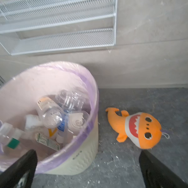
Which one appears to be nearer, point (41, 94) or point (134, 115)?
point (41, 94)

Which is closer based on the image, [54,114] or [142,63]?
[54,114]

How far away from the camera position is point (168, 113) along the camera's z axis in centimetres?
49.9

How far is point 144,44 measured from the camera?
18.28 inches

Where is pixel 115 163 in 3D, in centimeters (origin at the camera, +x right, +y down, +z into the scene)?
(8.0, 24.2, 39.9)

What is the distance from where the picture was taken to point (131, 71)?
1.878 feet

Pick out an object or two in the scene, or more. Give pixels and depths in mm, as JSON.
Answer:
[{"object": "orange plush shark", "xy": [140, 128], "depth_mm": 373}]

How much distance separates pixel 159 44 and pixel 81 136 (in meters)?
0.489

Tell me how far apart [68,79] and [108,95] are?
0.305 m

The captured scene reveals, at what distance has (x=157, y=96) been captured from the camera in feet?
1.836

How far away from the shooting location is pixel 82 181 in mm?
373

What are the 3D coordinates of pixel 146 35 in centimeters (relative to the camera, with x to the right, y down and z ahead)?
(21.2, -22.2, 43.9)

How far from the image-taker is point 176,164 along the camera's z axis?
38.3 centimetres

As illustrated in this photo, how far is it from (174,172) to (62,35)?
634 millimetres

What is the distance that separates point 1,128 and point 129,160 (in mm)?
412

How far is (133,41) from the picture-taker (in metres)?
0.459

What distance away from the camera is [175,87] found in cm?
58.2

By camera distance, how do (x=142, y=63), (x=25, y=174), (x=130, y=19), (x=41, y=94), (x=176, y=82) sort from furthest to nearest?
(x=176, y=82) > (x=142, y=63) > (x=130, y=19) > (x=41, y=94) > (x=25, y=174)
